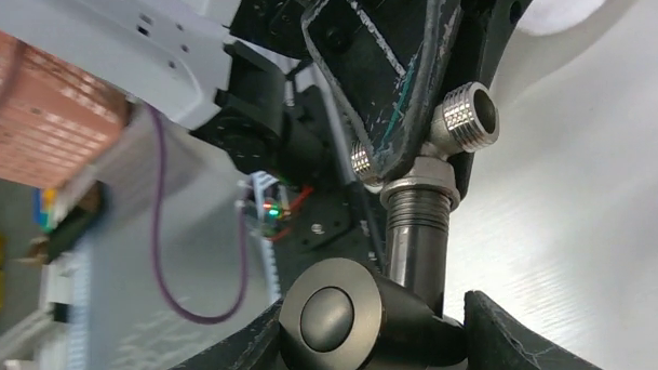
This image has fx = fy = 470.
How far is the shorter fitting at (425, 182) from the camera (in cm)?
14.5
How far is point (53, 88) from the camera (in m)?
0.650
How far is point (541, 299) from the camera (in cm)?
34.4
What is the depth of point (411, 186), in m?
0.139
